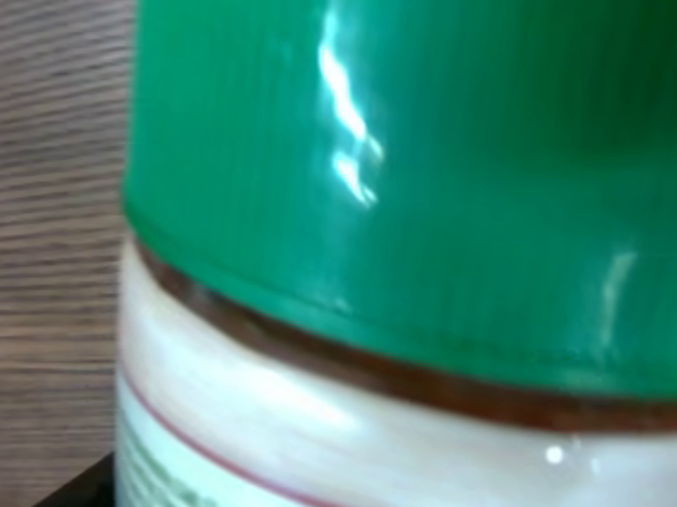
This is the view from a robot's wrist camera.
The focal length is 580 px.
the green lid fingertip range (centimeters): 5.2
